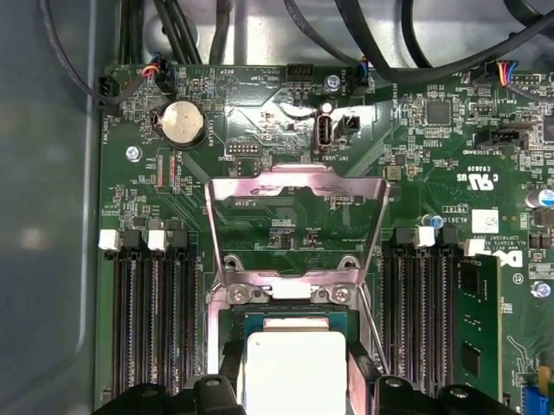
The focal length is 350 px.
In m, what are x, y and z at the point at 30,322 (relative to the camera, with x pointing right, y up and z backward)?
(-0.087, -0.040, -0.121)

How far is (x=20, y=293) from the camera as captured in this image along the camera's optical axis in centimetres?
11.5

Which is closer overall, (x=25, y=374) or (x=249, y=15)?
(x=25, y=374)

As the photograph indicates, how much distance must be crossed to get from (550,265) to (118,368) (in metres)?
0.211

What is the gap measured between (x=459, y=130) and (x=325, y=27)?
8.7 centimetres

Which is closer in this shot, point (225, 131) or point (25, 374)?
point (25, 374)

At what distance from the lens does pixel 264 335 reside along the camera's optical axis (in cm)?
14.6

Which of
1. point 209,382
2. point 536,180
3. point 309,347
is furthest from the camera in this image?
point 536,180

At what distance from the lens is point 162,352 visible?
158mm

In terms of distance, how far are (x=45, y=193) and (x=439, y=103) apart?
177 millimetres

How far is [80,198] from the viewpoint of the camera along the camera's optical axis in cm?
15.2

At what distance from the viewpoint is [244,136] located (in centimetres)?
16.4

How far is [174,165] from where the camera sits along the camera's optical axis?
163mm

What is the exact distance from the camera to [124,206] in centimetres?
16.2

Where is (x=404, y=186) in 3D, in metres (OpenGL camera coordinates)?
(0.062, 0.012, -0.165)

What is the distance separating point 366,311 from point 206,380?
84 mm

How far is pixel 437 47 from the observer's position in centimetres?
18.1

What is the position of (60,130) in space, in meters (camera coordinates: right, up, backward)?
(-0.087, 0.033, -0.137)

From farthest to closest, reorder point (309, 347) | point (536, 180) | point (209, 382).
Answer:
point (536, 180)
point (309, 347)
point (209, 382)

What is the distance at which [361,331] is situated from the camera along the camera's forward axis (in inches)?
6.27

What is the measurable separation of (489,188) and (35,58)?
20.0 cm

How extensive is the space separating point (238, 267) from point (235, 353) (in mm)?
38
